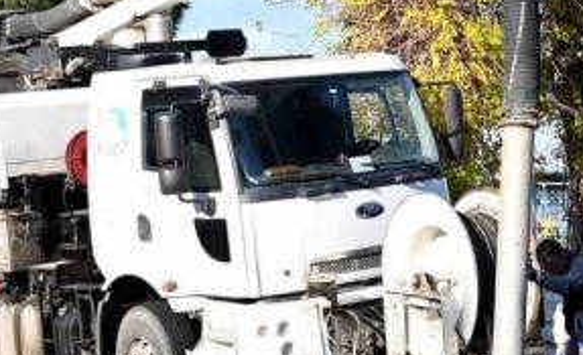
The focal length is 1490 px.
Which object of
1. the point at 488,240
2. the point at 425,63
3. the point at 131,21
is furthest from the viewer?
the point at 425,63

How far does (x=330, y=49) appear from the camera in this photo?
15717 mm

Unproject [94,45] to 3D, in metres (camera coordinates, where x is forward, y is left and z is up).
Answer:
(12.78, 1.69, 1.13)

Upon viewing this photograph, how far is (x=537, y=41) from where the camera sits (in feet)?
25.0

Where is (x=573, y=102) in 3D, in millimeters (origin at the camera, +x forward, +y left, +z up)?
(15919, -3019, 803)

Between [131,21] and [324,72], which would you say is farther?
[131,21]

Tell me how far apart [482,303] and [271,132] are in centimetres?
194

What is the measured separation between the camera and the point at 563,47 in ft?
51.8

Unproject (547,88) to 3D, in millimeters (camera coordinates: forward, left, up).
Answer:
(15291, -2630, 917)

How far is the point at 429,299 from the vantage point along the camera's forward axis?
9.18 meters

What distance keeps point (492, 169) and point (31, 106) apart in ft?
16.9

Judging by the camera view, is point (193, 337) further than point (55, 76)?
No

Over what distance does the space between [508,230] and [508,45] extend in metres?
0.95

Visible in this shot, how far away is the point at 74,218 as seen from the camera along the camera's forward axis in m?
11.9

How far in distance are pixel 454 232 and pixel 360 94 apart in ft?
5.77

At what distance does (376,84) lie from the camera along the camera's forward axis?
10.7 metres

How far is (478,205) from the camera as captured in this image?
33.1ft

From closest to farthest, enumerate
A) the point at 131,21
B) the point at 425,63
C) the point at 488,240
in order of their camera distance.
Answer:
the point at 488,240 < the point at 131,21 < the point at 425,63

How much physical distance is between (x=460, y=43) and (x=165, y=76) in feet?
16.1

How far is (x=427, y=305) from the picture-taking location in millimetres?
9200

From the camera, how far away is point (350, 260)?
9.94 metres

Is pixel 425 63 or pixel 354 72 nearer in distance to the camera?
pixel 354 72

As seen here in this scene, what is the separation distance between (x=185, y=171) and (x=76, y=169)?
2122 millimetres
